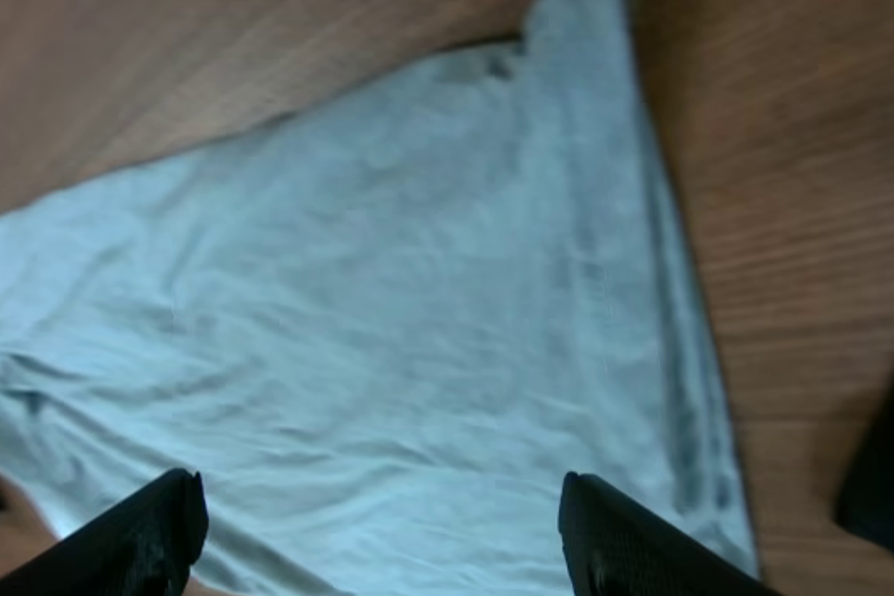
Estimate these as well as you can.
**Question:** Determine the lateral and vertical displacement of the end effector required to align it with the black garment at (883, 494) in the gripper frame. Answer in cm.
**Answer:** Right by 13.1 cm; down by 3.5 cm

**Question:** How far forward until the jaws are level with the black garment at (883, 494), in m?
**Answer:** 0.037 m

